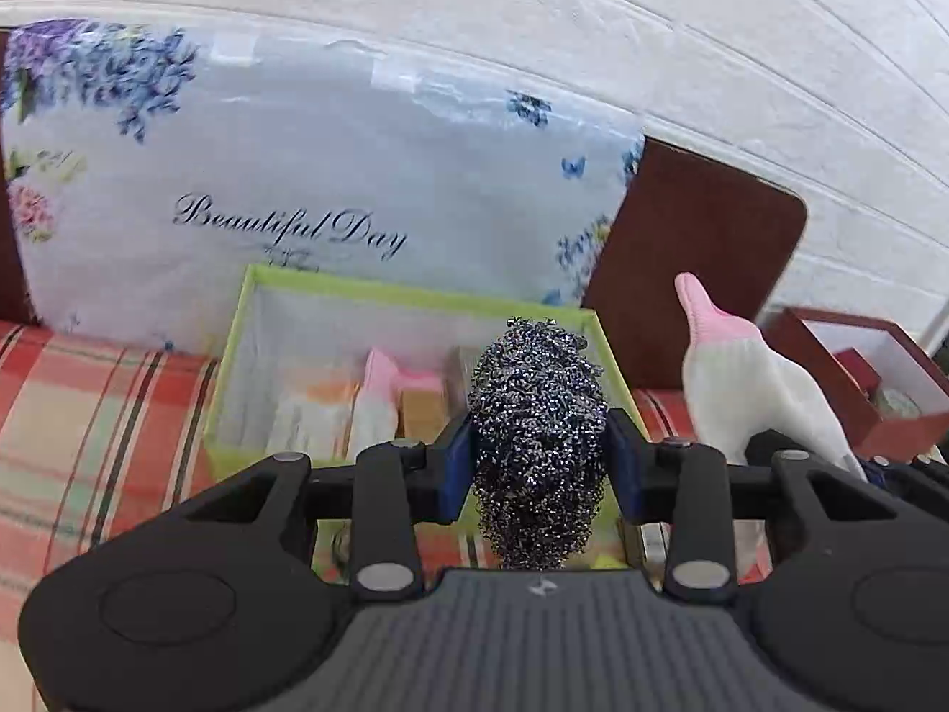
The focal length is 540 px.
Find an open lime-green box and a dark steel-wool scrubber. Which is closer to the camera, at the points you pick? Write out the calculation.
Open lime-green box: pixel (260, 307), depth ≈ 36.0 cm
Dark steel-wool scrubber: pixel (539, 438), depth ≈ 12.6 cm
Depths: 12.6 < 36.0
Answer: dark steel-wool scrubber
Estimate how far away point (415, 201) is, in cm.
35.7
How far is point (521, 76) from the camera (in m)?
0.349
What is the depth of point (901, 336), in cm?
65.4
